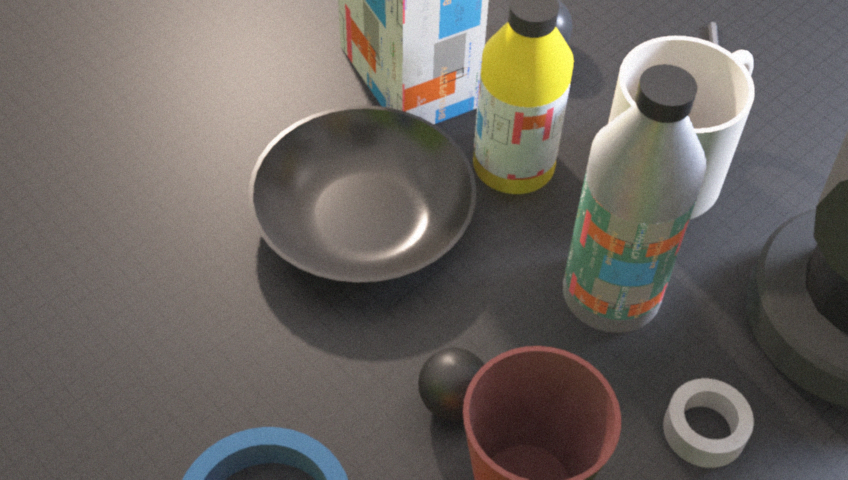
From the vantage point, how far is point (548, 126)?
735 mm

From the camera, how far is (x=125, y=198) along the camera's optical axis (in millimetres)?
774

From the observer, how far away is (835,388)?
2.212ft

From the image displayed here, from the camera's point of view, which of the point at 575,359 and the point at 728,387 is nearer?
the point at 575,359

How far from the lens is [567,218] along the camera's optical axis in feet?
2.532

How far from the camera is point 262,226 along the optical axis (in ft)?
2.390

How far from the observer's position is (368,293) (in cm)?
73.2

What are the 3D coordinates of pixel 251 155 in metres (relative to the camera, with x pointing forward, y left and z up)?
(0.800, 0.122, 0.060)

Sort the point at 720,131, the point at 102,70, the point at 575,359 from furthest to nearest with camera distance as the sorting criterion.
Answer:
the point at 102,70, the point at 720,131, the point at 575,359

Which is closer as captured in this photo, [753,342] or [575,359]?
[575,359]

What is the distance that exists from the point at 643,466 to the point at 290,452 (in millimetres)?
206

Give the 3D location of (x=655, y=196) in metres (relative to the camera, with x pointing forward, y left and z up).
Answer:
(0.610, -0.125, 0.023)

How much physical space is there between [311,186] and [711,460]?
319 mm

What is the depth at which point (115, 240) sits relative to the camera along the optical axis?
75.3cm

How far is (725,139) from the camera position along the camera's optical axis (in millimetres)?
712

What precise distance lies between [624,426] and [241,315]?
24.9 centimetres

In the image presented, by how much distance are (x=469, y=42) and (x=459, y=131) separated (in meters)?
0.073

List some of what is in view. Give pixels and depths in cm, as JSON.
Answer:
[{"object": "bottle", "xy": [635, 205], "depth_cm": 61.6}]
